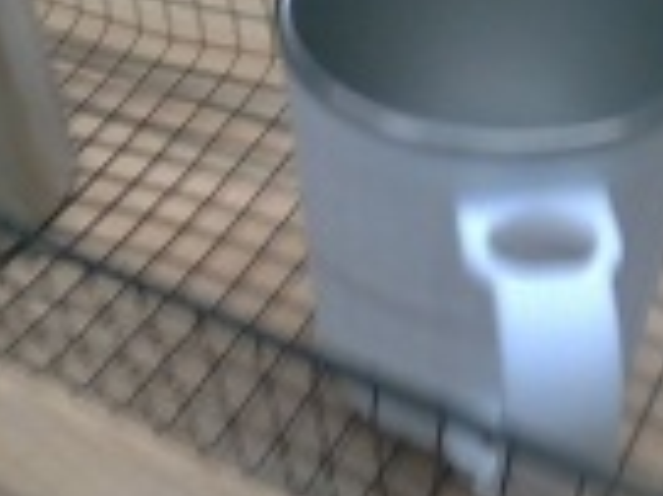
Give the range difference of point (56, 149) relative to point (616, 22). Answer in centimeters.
About 8.2 centimetres
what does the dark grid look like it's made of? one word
Metal
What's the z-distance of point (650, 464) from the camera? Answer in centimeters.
About 25.2 centimetres
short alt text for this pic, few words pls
Mug on a black wire rack
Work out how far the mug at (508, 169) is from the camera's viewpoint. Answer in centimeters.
About 18.1 centimetres
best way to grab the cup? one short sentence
Grip it by the handle facing the camera, or pinch the near rim, and lift it straight up clear of the wires.
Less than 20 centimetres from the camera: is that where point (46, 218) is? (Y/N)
N
